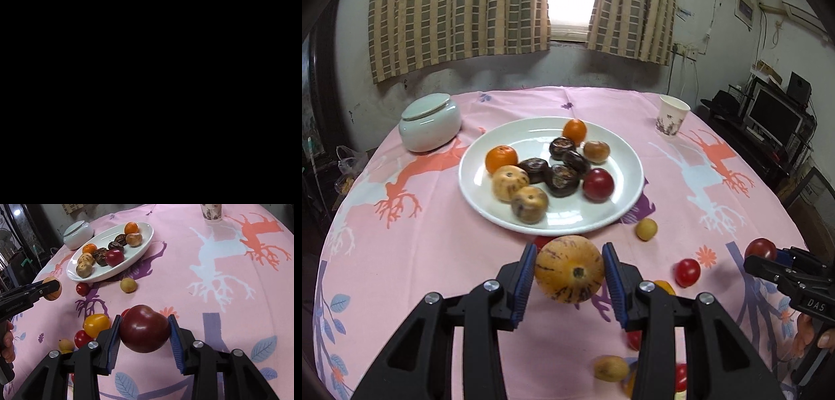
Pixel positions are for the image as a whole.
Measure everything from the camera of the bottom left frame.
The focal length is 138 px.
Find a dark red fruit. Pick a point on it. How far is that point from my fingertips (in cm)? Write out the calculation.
Where the fingertips would meet: pixel (147, 321), depth ≈ 12.9 cm
Dark red fruit: pixel (144, 328), depth ≈ 9.6 cm
Ahead = object depth − fingertip depth = 9.6 − 12.9 = -3.3 cm
Right of the fingertips ≈ -0.2 cm
Down from the fingertips ≈ -0.4 cm
Distance = √(ahead² + right² + down²) = √((-3.3)² + (-0.2)² + (-0.4)²) = 3.3 cm
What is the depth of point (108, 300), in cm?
25.0
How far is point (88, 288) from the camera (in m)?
0.29
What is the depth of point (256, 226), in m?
0.23
